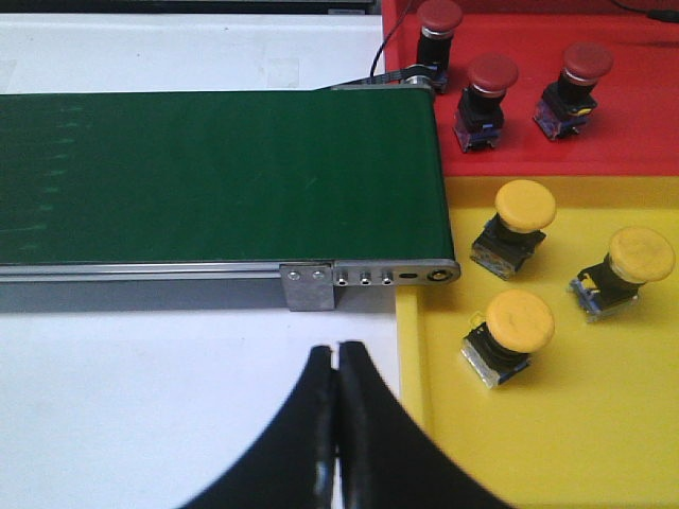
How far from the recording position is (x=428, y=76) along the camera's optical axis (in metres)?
0.408

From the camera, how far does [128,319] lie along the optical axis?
15.11 inches

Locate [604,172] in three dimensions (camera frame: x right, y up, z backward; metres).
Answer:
(0.206, 0.054, -0.406)

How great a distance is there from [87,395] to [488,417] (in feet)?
0.881

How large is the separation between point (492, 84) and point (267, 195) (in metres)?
0.189

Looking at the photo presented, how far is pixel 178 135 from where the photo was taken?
379mm

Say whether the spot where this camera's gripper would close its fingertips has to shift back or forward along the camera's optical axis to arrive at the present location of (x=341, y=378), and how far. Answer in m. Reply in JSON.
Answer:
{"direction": "back", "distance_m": 0.021}

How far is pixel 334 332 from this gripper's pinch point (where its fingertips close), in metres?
0.264

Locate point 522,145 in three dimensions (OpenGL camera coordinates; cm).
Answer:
(16.3, 8.4, -45.9)

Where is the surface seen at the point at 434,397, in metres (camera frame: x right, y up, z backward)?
(0.066, -0.104, -0.351)

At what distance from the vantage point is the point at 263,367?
1.197ft

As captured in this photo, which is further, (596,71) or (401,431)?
(596,71)

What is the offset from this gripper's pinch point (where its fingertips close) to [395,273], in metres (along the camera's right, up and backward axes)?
(0.034, 0.012, -0.214)

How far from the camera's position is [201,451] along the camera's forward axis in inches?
13.29

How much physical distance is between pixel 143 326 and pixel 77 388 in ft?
0.189

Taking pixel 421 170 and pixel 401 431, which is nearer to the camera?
pixel 401 431

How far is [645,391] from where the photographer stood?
0.350 meters

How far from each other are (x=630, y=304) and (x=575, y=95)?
0.172 m

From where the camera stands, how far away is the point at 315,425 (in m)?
0.080

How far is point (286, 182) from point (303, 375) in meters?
0.271

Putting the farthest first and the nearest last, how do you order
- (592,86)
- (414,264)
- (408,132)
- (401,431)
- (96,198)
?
(592,86) → (408,132) → (96,198) → (414,264) → (401,431)

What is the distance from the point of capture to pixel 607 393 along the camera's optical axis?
34.9 centimetres

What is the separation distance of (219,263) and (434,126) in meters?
0.185

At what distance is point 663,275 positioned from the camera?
314mm

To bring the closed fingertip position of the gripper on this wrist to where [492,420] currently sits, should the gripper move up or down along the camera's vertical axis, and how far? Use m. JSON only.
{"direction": "down", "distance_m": 0.084}

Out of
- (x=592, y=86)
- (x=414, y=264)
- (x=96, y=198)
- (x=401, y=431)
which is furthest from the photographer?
(x=592, y=86)
